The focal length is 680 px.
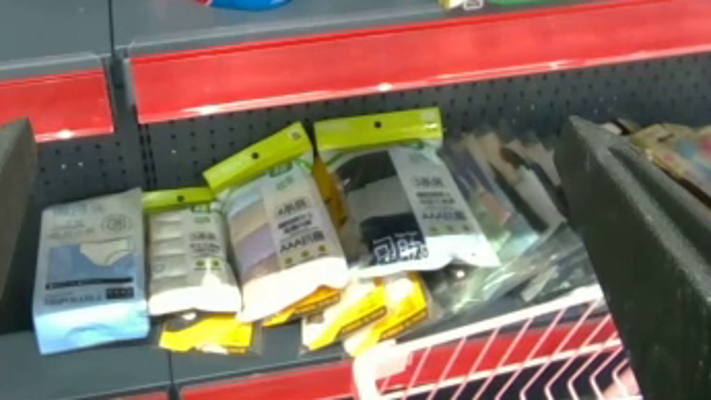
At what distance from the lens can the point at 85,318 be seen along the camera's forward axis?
2.261ft

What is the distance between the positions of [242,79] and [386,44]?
9.2 centimetres

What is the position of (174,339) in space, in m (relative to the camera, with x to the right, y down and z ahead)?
(-0.194, 0.149, 0.723)

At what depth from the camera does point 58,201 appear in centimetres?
80.3

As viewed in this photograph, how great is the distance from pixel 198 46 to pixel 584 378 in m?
0.760

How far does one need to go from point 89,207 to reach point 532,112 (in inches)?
23.25

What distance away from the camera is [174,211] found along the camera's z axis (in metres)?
0.802

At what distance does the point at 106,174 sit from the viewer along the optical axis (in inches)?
31.72

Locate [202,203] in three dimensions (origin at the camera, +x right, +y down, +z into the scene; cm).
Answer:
(-18.6, 0.4, 82.4)

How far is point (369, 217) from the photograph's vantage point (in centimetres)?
76.2

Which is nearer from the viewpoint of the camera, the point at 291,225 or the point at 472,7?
the point at 472,7

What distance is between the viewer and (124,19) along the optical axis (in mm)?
407

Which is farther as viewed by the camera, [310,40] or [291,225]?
[291,225]

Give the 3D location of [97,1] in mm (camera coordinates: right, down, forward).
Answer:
(-168, -131, 426)

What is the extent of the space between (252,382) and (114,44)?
0.435m

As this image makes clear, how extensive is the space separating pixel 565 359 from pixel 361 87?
1.931 feet

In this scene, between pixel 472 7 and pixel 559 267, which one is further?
pixel 559 267

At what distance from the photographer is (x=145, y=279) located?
0.727 m

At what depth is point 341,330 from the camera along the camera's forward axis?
738mm

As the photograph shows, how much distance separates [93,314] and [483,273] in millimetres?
414

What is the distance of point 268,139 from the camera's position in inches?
33.19

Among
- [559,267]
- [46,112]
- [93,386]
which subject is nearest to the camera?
[46,112]

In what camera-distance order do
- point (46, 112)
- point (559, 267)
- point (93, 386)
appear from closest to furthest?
1. point (46, 112)
2. point (93, 386)
3. point (559, 267)
